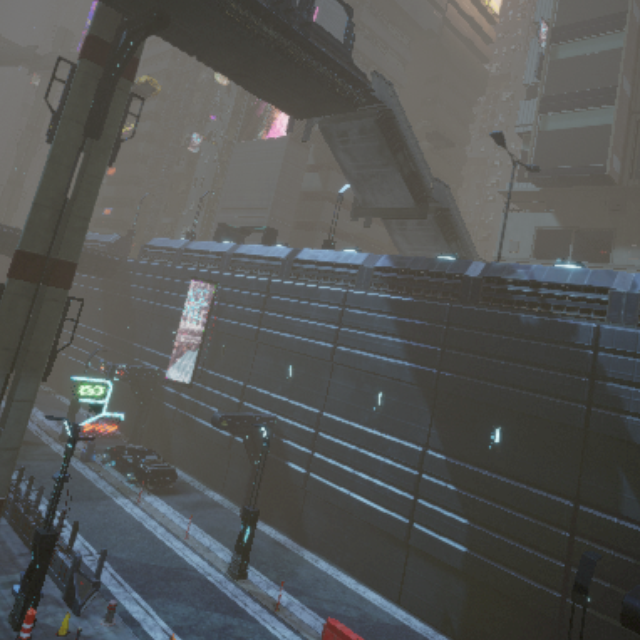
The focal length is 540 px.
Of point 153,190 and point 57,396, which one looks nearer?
point 57,396

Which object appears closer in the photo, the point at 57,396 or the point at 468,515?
the point at 468,515

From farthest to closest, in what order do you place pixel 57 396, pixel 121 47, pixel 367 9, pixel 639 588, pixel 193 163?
pixel 193 163, pixel 367 9, pixel 57 396, pixel 121 47, pixel 639 588

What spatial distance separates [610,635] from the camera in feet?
56.8

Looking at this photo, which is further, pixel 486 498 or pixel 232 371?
pixel 232 371

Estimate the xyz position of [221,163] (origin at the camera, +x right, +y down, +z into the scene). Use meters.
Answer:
(-11.50, -18.71, 61.70)

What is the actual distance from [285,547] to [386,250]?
40.2 metres

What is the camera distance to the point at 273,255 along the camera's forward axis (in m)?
32.2

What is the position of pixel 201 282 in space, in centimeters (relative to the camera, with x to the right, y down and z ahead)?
(-735, -259, 3405)

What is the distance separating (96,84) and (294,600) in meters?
21.2

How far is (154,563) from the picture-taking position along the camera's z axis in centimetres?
2195

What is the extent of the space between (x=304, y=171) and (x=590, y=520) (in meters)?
41.8

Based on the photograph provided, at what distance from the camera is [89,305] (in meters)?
47.3

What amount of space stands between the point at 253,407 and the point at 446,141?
3833 cm

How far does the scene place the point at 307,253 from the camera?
3052 cm

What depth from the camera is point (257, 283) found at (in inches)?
1255

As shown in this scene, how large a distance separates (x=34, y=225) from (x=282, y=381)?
14.2 metres

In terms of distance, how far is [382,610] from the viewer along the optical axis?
868 inches

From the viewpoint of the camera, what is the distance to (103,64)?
20991mm

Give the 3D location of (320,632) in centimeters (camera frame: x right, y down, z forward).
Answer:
(10, 1019, 1970)

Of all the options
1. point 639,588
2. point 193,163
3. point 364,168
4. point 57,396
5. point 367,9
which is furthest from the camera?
point 193,163

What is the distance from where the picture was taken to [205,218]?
61.3 metres

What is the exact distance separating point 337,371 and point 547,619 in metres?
12.6
